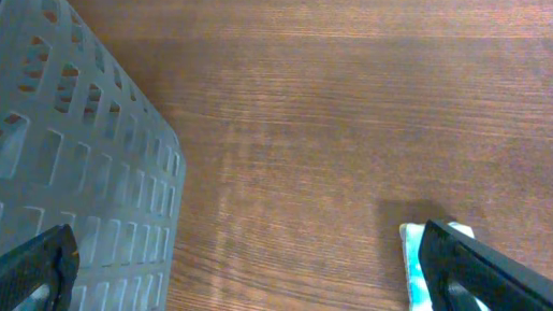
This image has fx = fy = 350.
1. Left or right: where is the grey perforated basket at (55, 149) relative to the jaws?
left
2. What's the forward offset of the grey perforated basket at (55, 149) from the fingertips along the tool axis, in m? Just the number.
0.070
